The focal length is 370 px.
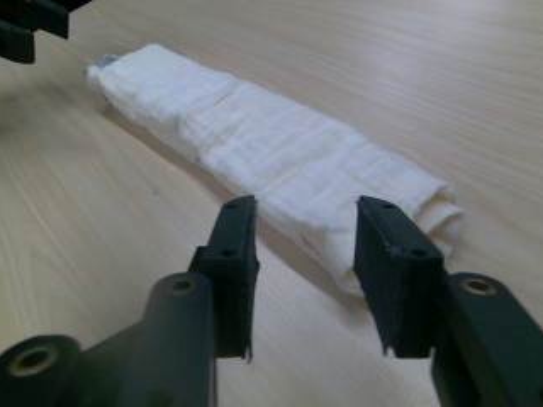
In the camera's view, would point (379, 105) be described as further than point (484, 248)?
Yes

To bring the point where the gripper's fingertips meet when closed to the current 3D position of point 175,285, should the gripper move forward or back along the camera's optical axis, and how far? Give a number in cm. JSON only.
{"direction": "back", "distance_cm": 4.3}

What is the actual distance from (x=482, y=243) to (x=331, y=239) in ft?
0.231

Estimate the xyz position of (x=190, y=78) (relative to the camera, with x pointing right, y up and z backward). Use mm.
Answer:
(-58, 90, -267)

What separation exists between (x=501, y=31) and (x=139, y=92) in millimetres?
260

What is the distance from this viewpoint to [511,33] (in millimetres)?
251

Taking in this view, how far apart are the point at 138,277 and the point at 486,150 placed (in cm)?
20.0

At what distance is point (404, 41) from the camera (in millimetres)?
275

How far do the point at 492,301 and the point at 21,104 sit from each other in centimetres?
43.4

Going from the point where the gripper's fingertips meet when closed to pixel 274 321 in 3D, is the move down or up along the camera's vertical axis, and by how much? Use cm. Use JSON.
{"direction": "down", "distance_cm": 4.5}

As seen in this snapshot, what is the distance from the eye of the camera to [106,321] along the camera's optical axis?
0.187 meters

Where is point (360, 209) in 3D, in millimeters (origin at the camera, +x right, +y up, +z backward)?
(22, -1, -91)

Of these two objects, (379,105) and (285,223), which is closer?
(285,223)

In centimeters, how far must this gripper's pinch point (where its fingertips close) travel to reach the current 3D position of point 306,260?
7.3

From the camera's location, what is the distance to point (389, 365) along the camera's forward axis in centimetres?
14.4

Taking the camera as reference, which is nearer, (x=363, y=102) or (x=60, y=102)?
(x=363, y=102)

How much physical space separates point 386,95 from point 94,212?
0.206 m

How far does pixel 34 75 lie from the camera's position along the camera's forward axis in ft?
1.316

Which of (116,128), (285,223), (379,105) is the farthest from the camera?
(116,128)

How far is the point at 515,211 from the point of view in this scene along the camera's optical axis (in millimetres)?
171

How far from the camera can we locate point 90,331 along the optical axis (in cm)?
18.5

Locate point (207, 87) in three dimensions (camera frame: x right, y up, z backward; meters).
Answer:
(-0.043, 0.080, -0.252)

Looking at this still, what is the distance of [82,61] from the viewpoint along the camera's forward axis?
0.394 meters

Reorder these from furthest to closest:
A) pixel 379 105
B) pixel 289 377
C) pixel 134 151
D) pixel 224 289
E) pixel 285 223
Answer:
1. pixel 134 151
2. pixel 379 105
3. pixel 285 223
4. pixel 289 377
5. pixel 224 289

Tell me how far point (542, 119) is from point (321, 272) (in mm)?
150

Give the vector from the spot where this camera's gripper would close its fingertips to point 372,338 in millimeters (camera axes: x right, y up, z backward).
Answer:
(32, -48, -40)

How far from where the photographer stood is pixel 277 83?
28.0cm
